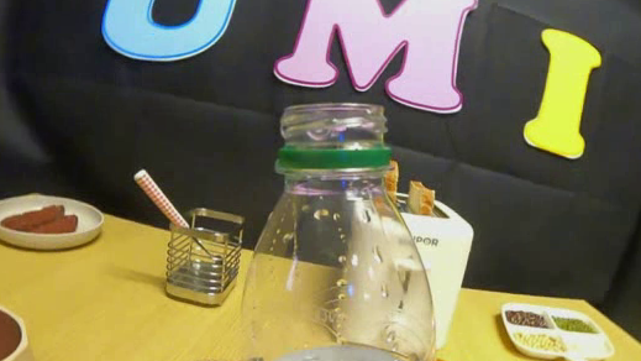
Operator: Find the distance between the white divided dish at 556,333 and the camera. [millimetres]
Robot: 442 mm
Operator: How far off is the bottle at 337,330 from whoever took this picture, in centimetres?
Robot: 9.6 cm
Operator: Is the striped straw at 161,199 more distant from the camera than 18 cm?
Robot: Yes
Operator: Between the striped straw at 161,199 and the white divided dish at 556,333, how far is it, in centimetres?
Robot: 53.2 cm
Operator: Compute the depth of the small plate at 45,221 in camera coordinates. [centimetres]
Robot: 55.5 cm
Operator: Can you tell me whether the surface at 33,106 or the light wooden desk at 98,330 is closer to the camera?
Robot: The light wooden desk at 98,330
